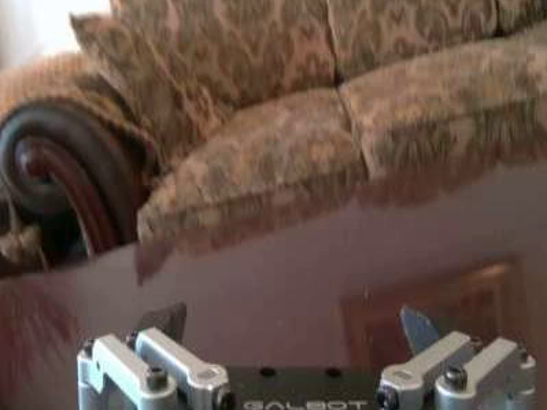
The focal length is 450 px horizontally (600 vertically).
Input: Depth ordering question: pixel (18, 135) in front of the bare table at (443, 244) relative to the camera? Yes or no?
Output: no
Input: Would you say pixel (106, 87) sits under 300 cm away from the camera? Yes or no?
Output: yes
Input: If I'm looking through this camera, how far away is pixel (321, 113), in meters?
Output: approx. 1.163 m
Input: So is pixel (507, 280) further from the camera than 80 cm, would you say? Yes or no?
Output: no
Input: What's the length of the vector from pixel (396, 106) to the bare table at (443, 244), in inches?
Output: approx. 23.3 in
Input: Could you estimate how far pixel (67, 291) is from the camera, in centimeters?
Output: approx. 58.3 cm
